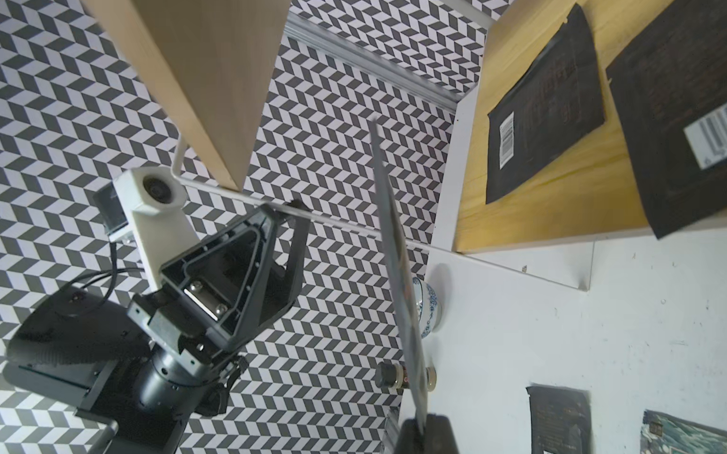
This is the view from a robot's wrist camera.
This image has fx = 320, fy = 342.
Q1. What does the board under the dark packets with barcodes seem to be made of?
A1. It seems to be made of wood.

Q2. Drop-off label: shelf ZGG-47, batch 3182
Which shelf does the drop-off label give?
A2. The label gives shelf ZGG-47.

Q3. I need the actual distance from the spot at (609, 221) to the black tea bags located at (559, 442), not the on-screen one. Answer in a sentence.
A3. The vector from the spot at (609, 221) to the black tea bags located at (559, 442) has a length of 258mm.

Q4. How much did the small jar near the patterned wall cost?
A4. The photo doesn't show its price, so I can't tell.

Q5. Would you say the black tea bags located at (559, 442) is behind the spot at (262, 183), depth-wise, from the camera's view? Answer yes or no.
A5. no

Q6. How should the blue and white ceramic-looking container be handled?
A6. Grip it gently and keep it upright, since it looks like it could chip or break.

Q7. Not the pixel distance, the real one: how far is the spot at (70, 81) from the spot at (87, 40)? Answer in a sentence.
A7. The spot at (70, 81) and the spot at (87, 40) are 72mm apart.

